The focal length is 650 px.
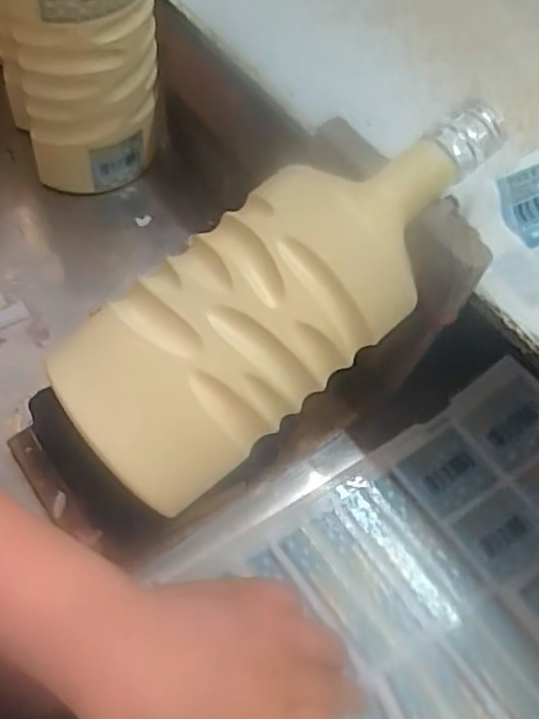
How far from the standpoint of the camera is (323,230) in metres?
0.334

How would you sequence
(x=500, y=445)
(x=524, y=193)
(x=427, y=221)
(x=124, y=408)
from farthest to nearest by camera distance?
(x=500, y=445) → (x=524, y=193) → (x=427, y=221) → (x=124, y=408)

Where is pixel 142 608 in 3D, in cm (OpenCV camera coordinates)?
(-5.9, 11.5, 28.3)

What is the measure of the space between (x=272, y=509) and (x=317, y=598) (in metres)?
0.060

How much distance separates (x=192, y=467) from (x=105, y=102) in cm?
28.9

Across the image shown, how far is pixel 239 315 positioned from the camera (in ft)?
1.035

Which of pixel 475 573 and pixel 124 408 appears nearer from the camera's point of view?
pixel 124 408

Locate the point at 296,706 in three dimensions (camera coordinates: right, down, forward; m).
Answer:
(0.010, 0.163, 0.302)

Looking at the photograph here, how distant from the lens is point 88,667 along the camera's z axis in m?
0.266

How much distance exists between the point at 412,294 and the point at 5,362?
275 millimetres

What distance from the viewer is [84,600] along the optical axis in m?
0.273

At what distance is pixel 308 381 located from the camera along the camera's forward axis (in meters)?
0.340

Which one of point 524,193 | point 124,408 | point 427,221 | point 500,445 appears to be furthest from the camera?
point 500,445

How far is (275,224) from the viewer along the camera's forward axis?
1.091ft

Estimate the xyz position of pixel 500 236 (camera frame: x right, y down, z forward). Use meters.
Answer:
(0.120, -0.064, 0.393)

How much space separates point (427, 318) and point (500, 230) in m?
0.066

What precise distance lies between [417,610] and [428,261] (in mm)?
204

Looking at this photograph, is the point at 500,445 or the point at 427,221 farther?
the point at 500,445

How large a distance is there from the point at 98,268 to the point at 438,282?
0.264m

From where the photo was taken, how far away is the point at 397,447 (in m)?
0.455

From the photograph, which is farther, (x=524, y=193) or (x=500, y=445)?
(x=500, y=445)

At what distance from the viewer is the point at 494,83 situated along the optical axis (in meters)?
0.463

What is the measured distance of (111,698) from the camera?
0.266 metres
